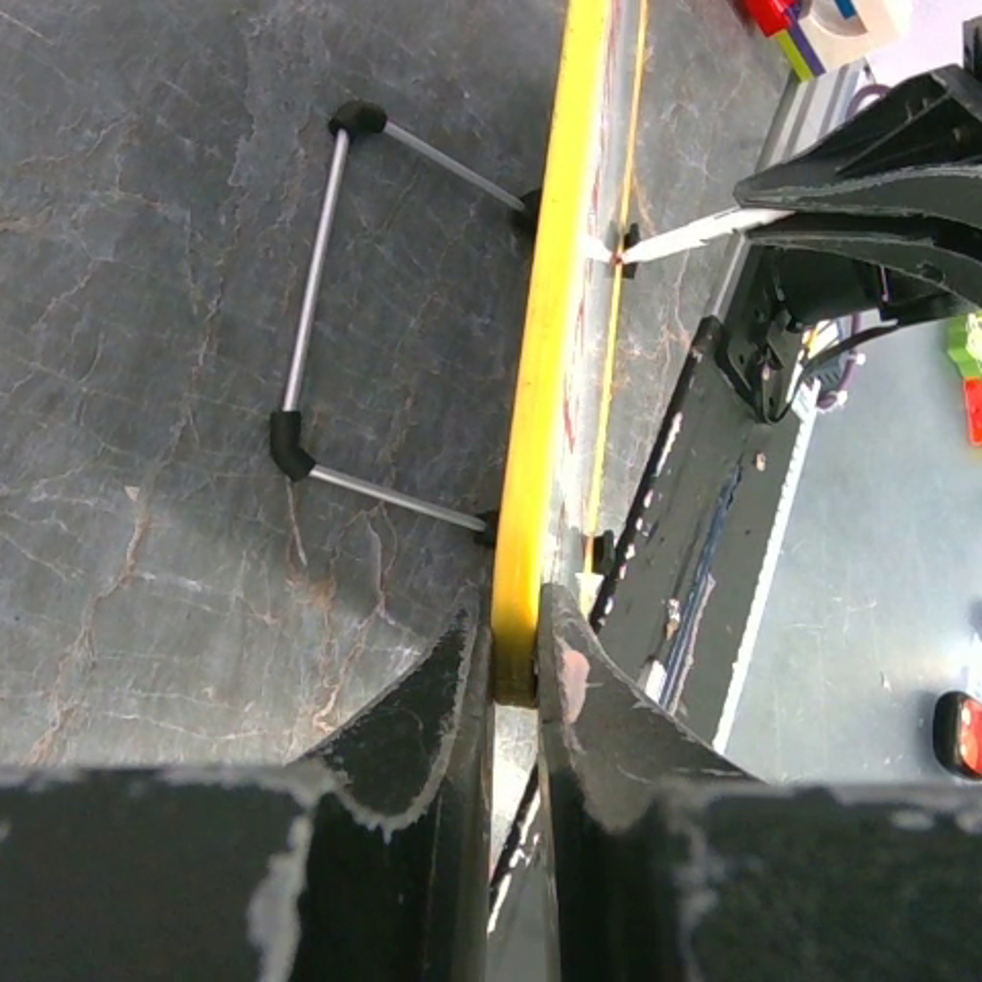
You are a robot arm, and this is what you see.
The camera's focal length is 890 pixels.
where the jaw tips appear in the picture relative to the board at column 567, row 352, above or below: Below
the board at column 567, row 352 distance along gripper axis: 0.018 meters
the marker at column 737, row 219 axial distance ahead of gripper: 0.223 meters
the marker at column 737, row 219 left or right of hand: Right
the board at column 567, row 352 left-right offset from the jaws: 0.008 meters right
